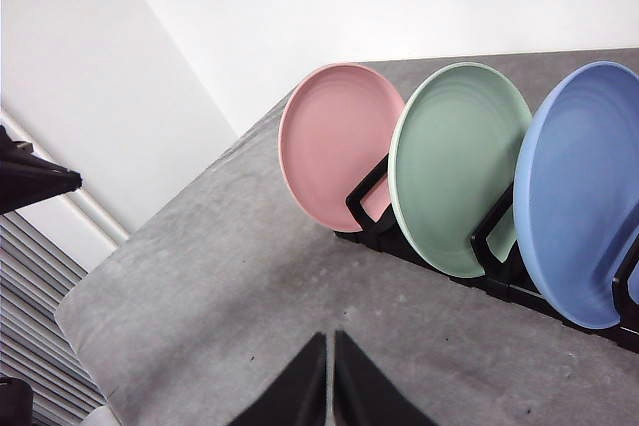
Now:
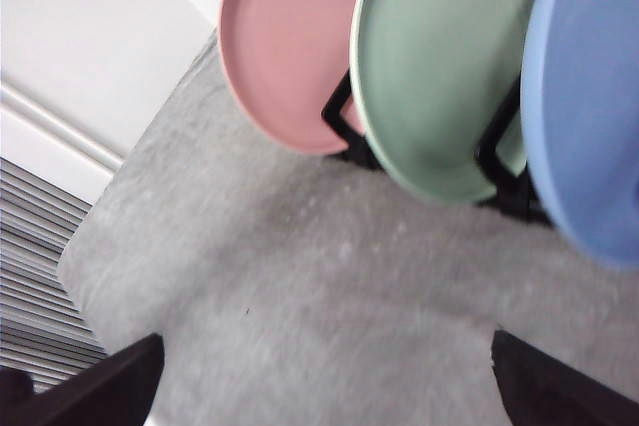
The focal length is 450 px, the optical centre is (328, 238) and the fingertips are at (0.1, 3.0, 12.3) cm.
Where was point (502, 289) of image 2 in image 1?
[485, 351]
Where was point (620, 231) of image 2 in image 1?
[581, 302]
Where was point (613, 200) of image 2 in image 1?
[576, 280]
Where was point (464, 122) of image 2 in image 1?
[463, 217]
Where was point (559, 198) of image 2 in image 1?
[542, 272]
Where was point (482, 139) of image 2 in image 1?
[476, 230]
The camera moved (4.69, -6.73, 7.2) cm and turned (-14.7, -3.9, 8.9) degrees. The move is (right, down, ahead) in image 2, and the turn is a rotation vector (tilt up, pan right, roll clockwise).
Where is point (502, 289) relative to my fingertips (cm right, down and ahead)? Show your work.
Match in image 1: (485, 351)
Lens distortion: small
Without the rotation = (485, 351) rotated by (14.7, 3.9, -8.9) degrees = (523, 207)
Shift in y = 207 − 289 = -82 px
Pixels from centre = 207 − 238 = -31 px
Depth = (focal length × move down − pixels from centre × move ahead) / shift = (450 × (-6.73) − (-31) × 7.2) / (-82) = (-3028.5 − (-223.2)) / (-82) = -2805.3 / (-82) = 34.2 cm
Right of the camera = (x − centre x) × depth / focal length = (502 − 328) × 34.2 / 450 = 13.2 cm
Down from the camera = (y − centre y) × depth / focal length = (289 − 238) × 34.2 / 450 = 3.9 cm
From the fingertips = (right, down, depth) − fingertips = (13.2, 3.9, 34.2) − (0.1, 3.0, 12.3) = (13.1, 0.9, 21.9) cm
Between the fingers? no
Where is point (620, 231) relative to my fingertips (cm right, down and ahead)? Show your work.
Match in image 1: (581, 302)
Lens distortion: small
Without the rotation = (581, 302) rotated by (14.7, 3.9, -8.9) degrees = (623, 142)
Shift in y = 142 − 231 = -89 px
Pixels from centre = 142 − 238 = -96 px
Depth = (focal length × move down − pixels from centre × move ahead) / shift = (450 × (-6.73) − (-96) × 7.2) / (-89) = (-3028.5 − (-691.2)) / (-89) = -2337.3 / (-89) = 26.3 cm
Right of the camera = (x − centre x) × depth / focal length = (620 − 328) × 26.3 / 450 = 17.1 cm
Down from the camera = (y − centre y) × depth / focal length = (231 − 238) × 26.3 / 450 = -0.4 cm
From the fingertips = (right, down, depth) − fingertips = (17.1, -0.4, 26.3) − (0.1, 3.0, 12.3) = (17.0, -3.4, 14.0) cm
Between the fingers? no
